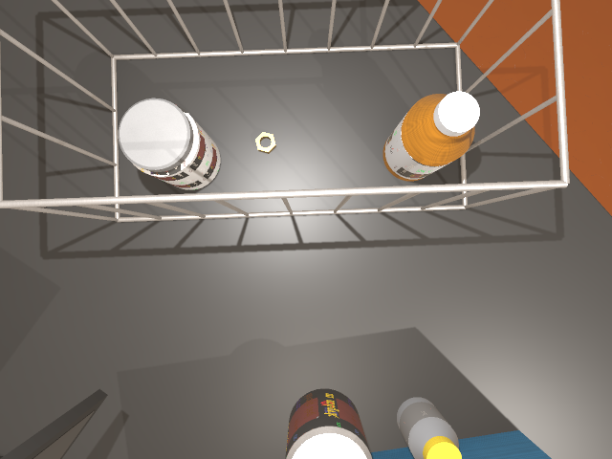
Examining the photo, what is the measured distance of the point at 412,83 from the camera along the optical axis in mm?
503

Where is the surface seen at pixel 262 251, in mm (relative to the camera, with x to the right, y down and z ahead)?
(-46, 23, 498)

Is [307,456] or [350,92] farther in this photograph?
[350,92]

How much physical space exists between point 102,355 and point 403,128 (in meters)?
0.380

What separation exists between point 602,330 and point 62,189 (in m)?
0.591

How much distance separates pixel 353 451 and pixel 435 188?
8.94 inches

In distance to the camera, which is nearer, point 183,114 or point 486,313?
point 183,114

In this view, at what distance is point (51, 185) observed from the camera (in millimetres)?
500

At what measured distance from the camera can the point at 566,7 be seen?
1.300 metres

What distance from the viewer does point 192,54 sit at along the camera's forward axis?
19.61 inches

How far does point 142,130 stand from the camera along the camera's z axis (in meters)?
0.375

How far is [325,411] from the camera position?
16.58 inches

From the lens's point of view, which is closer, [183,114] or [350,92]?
[183,114]

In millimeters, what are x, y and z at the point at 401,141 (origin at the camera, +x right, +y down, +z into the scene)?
(83, -77, 407)

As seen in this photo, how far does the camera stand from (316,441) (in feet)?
1.256

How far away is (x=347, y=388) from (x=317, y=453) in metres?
0.117

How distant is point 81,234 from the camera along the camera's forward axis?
0.498 metres
